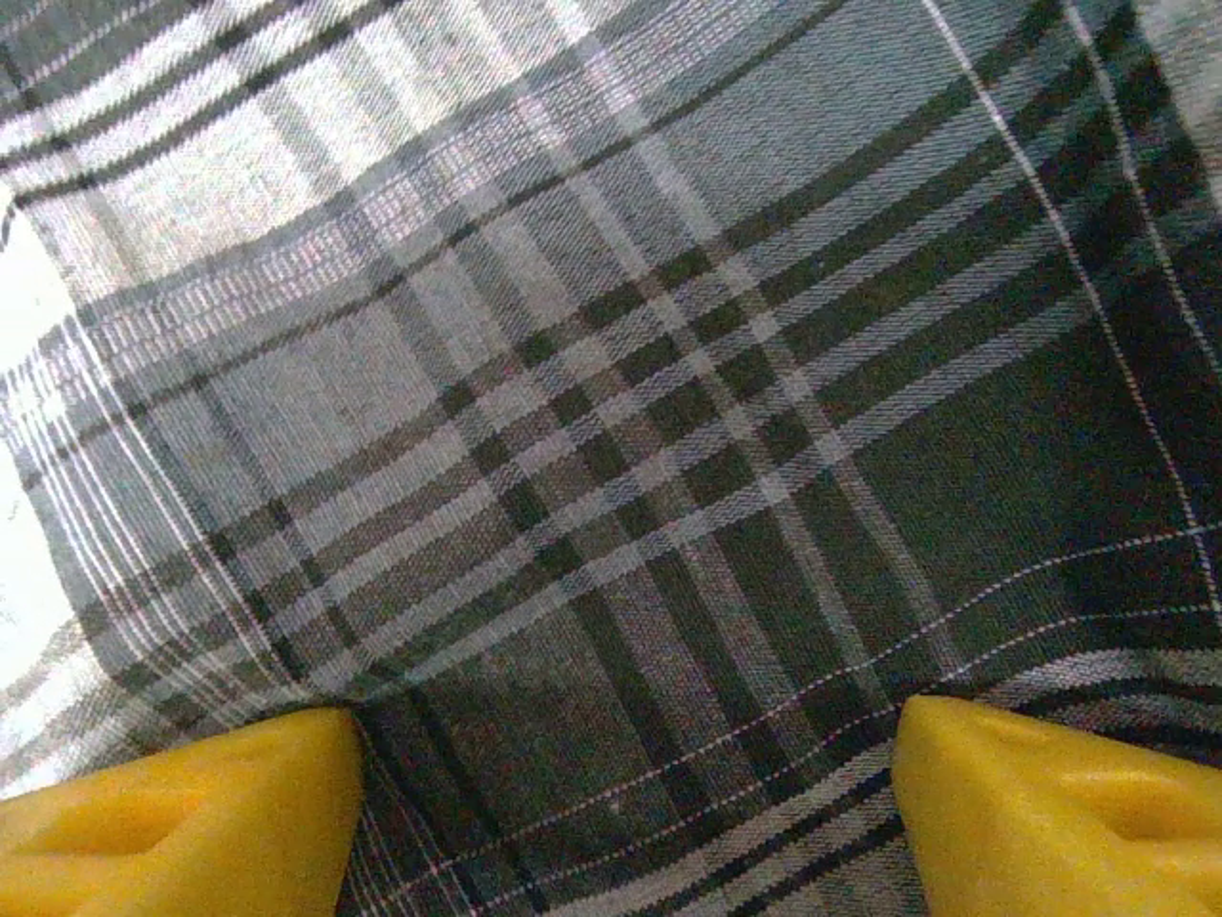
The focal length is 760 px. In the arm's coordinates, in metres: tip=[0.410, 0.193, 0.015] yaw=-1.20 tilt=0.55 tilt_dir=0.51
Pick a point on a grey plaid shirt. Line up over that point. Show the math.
Grey plaid shirt: pixel (604, 392)
Where the gripper would land: (627, 744)
Offset right in the picture ≈ -0.002 m
Offset up in the picture ≈ 0.044 m
Picture right, in the arm's axes = (cos(yaw), sin(yaw)) = (cos(-1.20), sin(-1.20)) = (0.362, -0.932)
Picture up, in the arm's axes = (-sin(yaw), cos(yaw)) = (0.932, 0.362)
Move = offset right × picture right + offset up × picture up = -0.002 × (0.362, -0.932) + 0.044 × (0.932, 0.362) = (0.040, 0.018) m
Target = tip + move = (0.410, 0.193) + (0.040, 0.018) = (0.450, 0.211) m
Length of the move = √(0.040² + 0.018²) = 0.044 m
Lined up before the move (within 0.02 m)? 0.044 ≥ 0.02, so no
